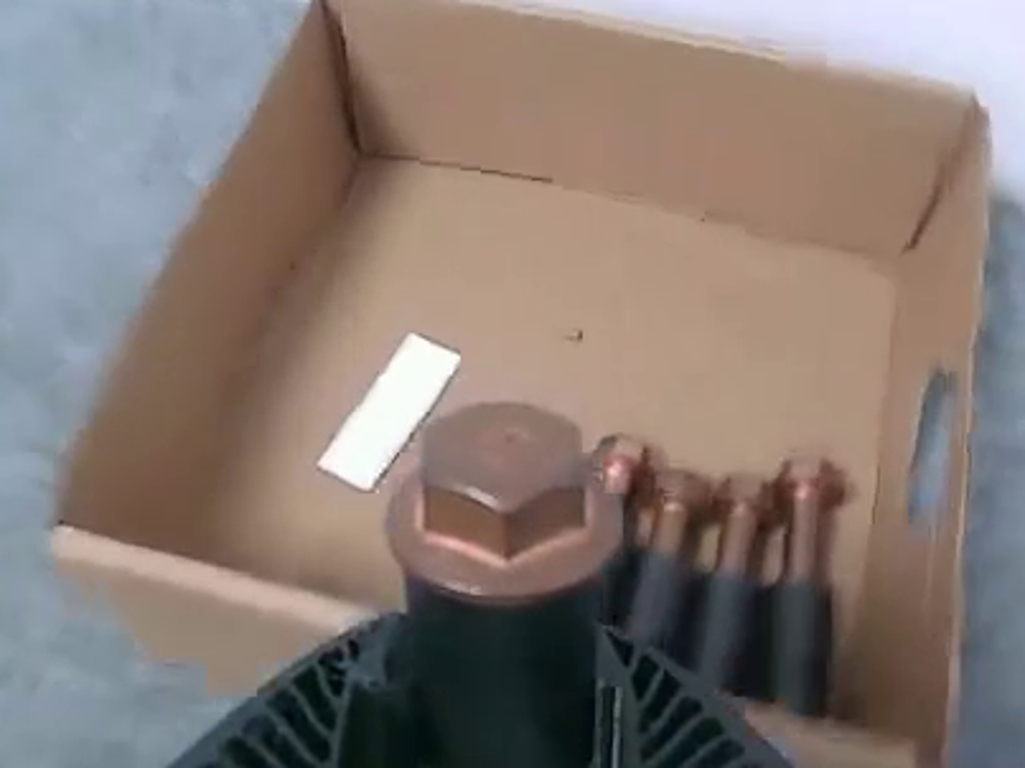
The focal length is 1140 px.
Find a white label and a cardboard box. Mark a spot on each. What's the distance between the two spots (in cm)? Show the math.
White label: at (392, 410), depth ≈ 33.2 cm
Cardboard box: at (214, 253), depth ≈ 30.0 cm
Offset across the image ≈ 5.7 cm
Depth offset = 33.2 - 30.0 = 3.2 cm
Distance = √(offset across the image² + depth offset²) = √(5.7² + 3.2²) = 6.5 cm
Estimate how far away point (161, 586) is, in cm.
24.0
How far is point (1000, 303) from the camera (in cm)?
37.1
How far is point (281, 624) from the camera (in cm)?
24.0
